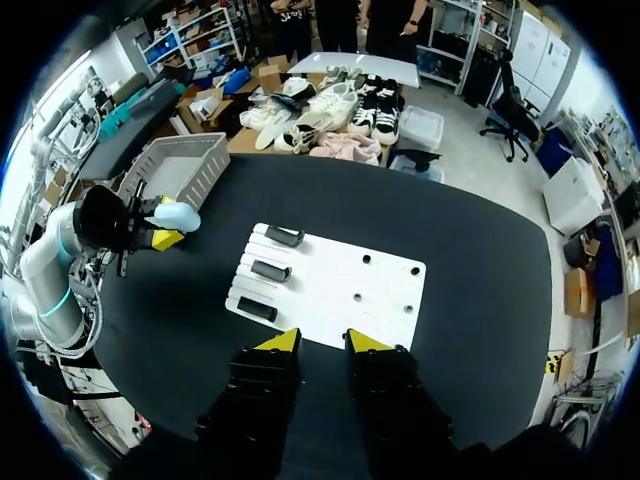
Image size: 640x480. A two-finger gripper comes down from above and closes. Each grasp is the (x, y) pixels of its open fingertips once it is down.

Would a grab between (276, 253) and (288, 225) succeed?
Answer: Yes

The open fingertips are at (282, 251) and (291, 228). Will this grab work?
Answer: Yes

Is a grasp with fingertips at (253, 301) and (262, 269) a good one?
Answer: No

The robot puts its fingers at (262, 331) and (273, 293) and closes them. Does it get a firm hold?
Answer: Yes

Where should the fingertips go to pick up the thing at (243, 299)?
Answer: [[257, 322], [265, 297]]

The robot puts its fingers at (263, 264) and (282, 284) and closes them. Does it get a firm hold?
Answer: No

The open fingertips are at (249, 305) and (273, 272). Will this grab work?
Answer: No

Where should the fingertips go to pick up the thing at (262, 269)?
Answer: [[270, 287], [279, 261]]

